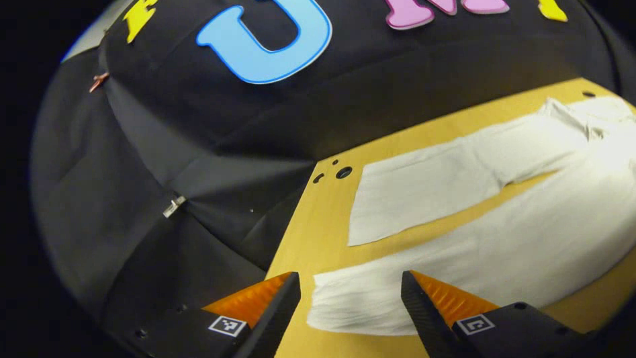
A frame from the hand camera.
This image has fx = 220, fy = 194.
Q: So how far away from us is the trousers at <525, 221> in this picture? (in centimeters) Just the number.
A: 18.3
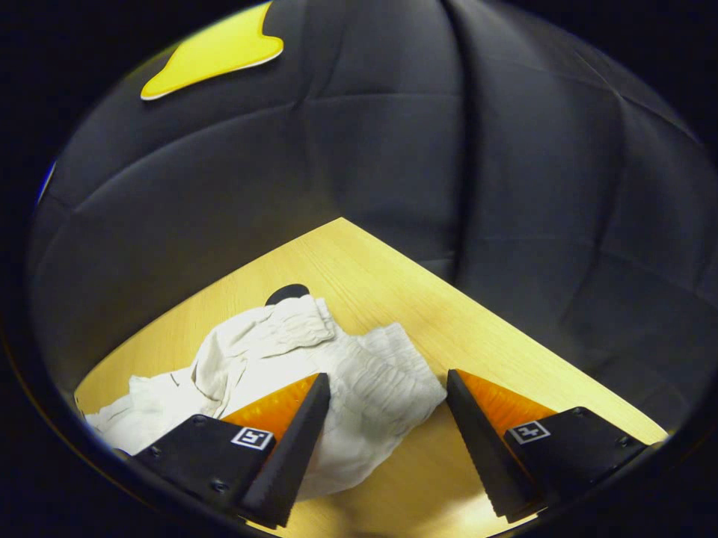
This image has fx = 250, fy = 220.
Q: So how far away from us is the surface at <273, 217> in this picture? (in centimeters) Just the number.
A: 32.4
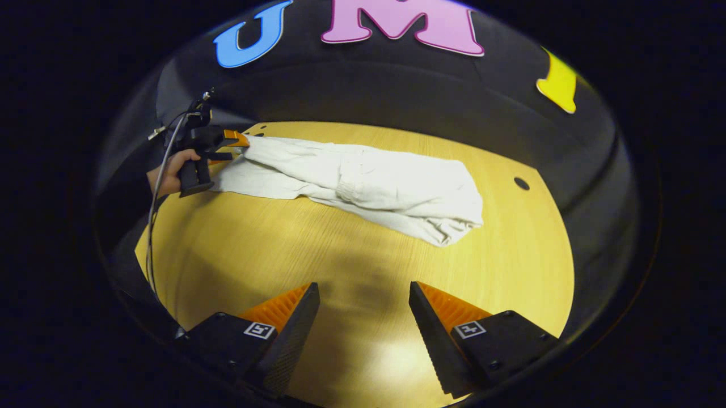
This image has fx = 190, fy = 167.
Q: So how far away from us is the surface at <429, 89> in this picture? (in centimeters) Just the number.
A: 34.2
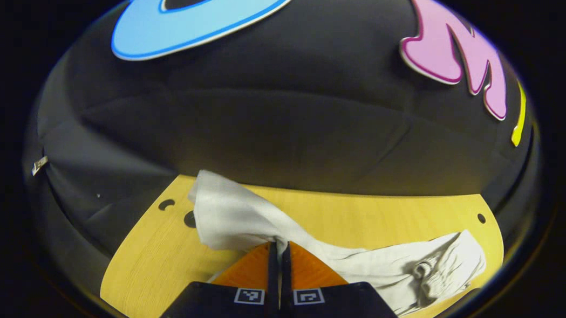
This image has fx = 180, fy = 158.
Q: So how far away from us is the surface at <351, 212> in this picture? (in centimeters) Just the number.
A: 33.9
